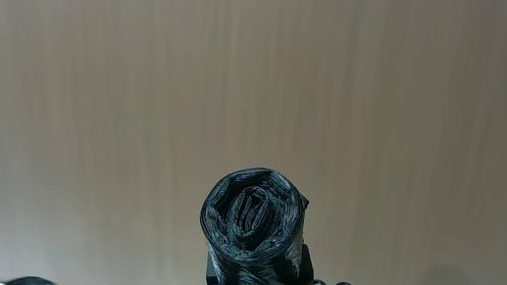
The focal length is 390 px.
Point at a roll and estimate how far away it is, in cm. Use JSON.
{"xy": [253, 246], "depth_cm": 12.4}
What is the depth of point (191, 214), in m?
0.48
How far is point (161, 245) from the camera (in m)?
0.50
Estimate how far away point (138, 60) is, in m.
0.42
